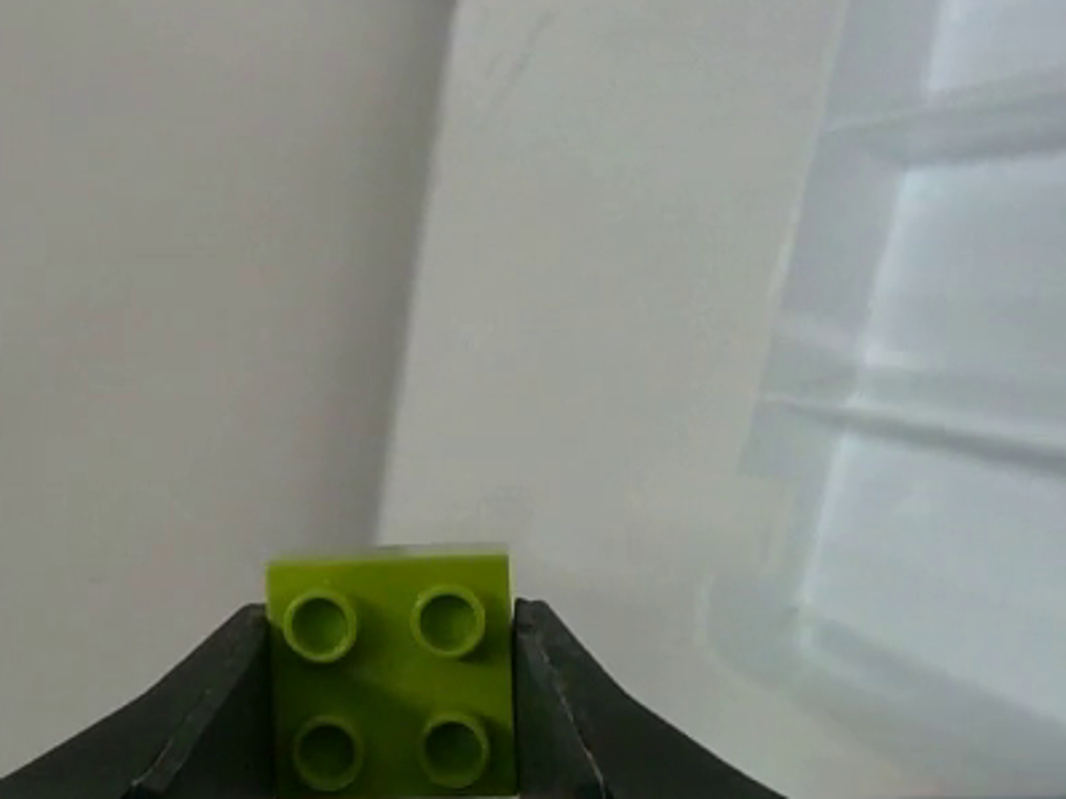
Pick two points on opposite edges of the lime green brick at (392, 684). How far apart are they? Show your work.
True size ≈ 3.2 cm
Opposite edges: (388, 550), (396, 797)
Size in pixels = sqrt((396 - 388)^2 + (797 - 550)^2) = 247 px
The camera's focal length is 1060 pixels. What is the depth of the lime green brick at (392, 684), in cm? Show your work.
Distance from the camera = focal length * true size / size in pixels = 1060 * 3.2 / 247 = 13.7 cm
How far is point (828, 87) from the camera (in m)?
0.300
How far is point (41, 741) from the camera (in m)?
0.690
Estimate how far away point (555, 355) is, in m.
0.503
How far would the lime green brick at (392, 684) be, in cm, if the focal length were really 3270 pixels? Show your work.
Distance from the camera = focal length * true size / size in pixels = 3270 * 3.2 / 247 = 42.4 cm
